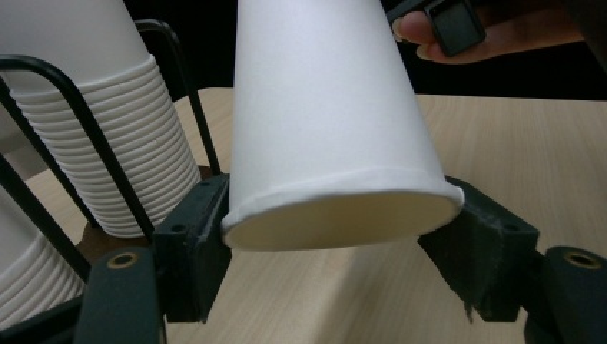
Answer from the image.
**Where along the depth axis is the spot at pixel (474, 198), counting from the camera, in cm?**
About 7.7 cm.

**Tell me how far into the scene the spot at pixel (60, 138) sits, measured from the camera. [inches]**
About 6.4 in.

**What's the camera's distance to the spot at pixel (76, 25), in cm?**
About 14.6 cm.

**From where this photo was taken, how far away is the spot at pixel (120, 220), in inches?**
About 7.6 in.

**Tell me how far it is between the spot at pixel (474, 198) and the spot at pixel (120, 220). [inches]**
About 7.7 in.

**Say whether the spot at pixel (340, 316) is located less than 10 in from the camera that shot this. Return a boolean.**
True

